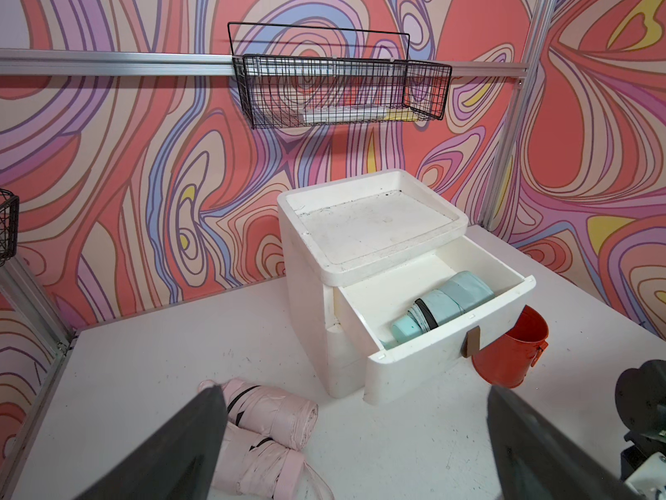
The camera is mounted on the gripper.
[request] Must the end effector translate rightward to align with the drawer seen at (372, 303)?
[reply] Yes.
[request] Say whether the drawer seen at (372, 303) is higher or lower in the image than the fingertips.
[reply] Higher.
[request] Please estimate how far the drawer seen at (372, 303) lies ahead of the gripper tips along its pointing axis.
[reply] About 27.7 cm.
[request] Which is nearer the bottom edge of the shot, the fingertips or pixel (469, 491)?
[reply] Pixel (469, 491).
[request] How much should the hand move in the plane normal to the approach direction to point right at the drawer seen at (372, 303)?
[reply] 2.8 cm right, 17.4 cm down.
